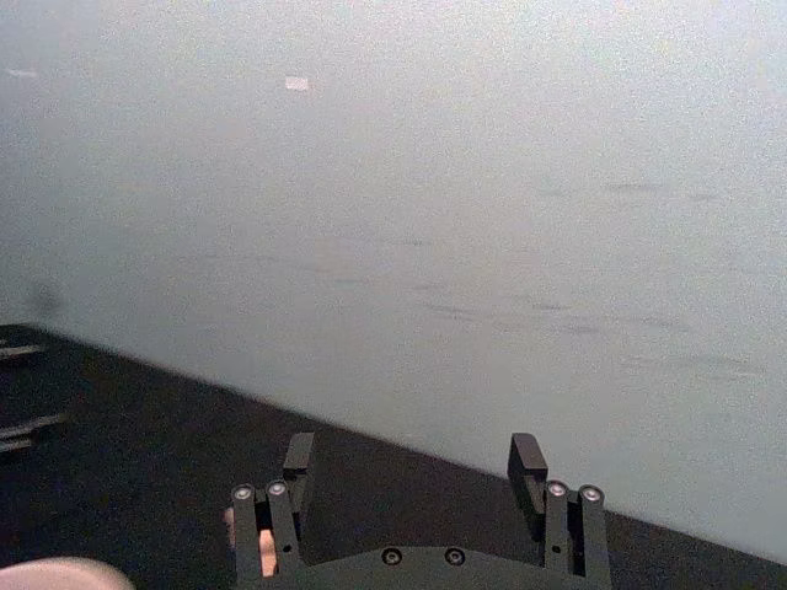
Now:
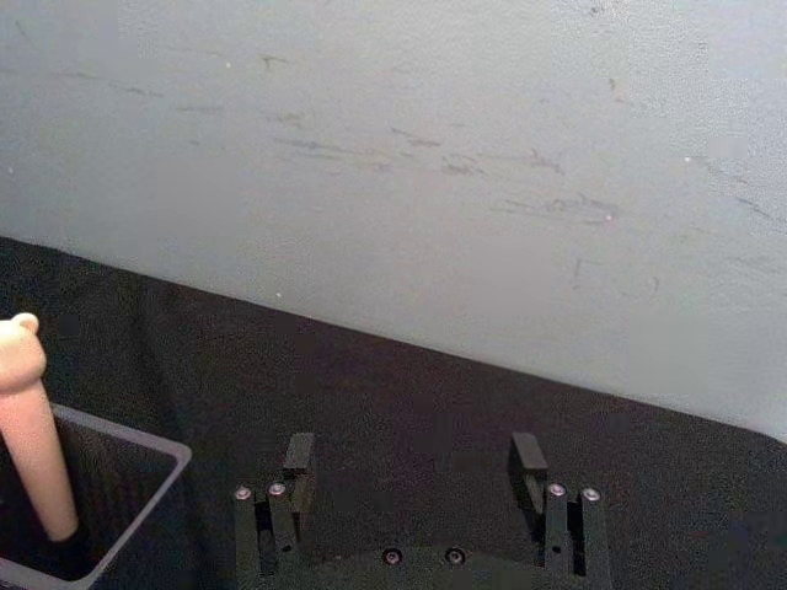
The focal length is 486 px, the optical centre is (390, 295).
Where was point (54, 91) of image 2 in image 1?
[248, 268]
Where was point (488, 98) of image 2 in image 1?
[605, 272]
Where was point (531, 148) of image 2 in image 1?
[649, 312]
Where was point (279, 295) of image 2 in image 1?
[415, 434]
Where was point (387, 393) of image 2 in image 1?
[521, 541]
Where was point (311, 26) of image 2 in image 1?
[449, 220]
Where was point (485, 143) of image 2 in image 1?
[604, 308]
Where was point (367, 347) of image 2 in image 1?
[497, 490]
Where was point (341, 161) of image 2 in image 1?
[473, 322]
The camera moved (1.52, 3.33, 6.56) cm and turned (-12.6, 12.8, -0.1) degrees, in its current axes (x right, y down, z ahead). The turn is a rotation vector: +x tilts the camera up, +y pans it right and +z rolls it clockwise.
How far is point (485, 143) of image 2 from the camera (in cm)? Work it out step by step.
Match in image 1: (604, 308)
Lens distortion: small
With the camera's turn undone = (604, 308) rotated by (12.6, -12.8, 0.1) degrees = (486, 203)
Disparity in y = 203 − 143 = 60 px
Pixels from centre = 203 − 295 = -92 px
Depth = (focal length × move down − pixels from centre × move ahead) / disparity = (486 × 3.33 − (-92) × 6.56) / 60 = (1618.38 − (-603.52)) / 60 = 2221.9 / 60 = 37.0 cm
